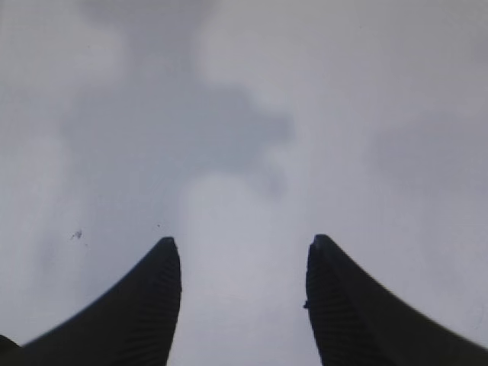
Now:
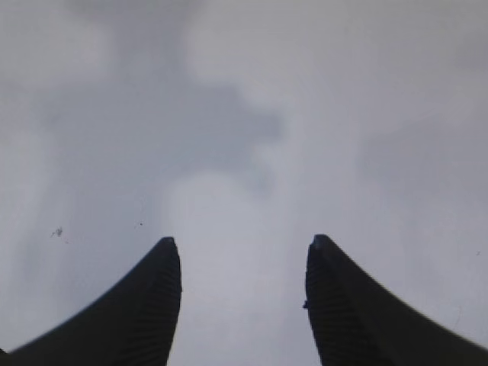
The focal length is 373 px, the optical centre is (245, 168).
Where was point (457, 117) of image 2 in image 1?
[477, 111]
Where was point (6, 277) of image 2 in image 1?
[29, 279]
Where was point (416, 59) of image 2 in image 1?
[434, 53]
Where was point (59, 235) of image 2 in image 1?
[79, 237]
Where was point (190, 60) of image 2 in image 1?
[204, 62]
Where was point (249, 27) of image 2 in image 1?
[262, 26]
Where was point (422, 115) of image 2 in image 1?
[441, 110]
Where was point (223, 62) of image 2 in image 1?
[237, 62]
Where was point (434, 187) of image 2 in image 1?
[455, 184]
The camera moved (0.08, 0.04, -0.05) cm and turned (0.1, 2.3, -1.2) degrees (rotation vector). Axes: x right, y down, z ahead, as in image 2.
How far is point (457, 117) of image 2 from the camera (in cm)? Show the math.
Same point in image 1: (477, 111)
Lens distortion: small
With the camera's turn undone = (477, 111) rotated by (-0.1, -2.3, 1.2) degrees = (458, 118)
Parallax in x = 458 − 457 = 1 px, too small to triangulate
Depth ≈ 30.6 cm
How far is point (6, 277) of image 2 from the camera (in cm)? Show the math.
Same point in image 1: (29, 279)
Lens distortion: small
With the camera's turn undone = (29, 279) rotated by (-0.1, -2.3, 1.2) degrees = (6, 278)
Parallax in y = 278 − 277 = 1 px, too small to triangulate
Depth ≈ 26.2 cm
